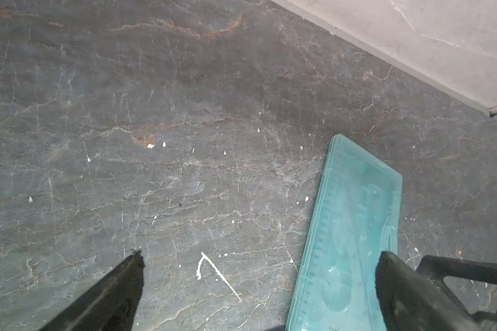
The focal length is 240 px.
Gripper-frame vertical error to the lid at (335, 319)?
0.252 m down in the tool frame.
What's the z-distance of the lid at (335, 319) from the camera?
0.310 m.
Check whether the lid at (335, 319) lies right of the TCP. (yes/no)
Yes
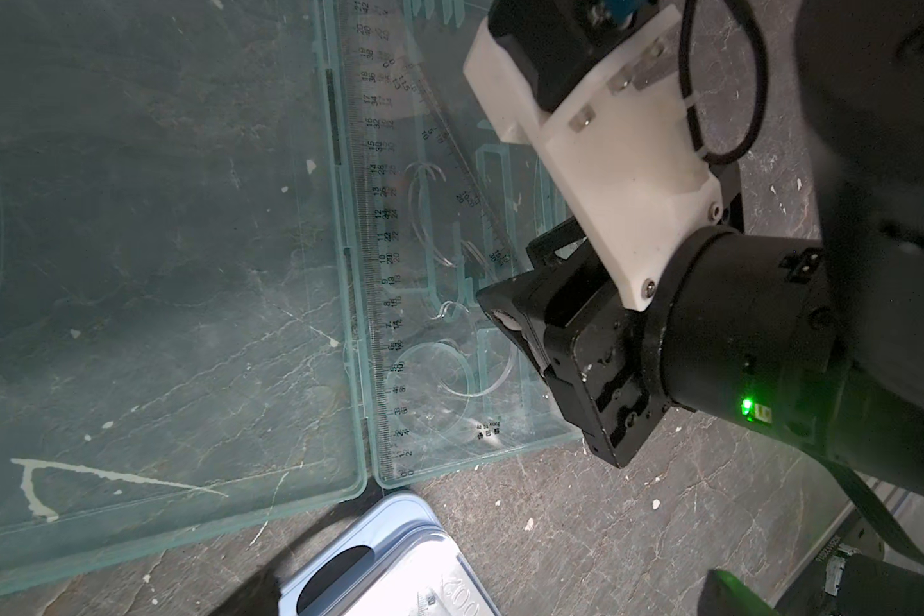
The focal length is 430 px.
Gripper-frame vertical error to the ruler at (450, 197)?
0.056 m up in the tool frame.
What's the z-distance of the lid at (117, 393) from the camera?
0.167 m.
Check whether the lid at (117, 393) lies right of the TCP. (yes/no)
No
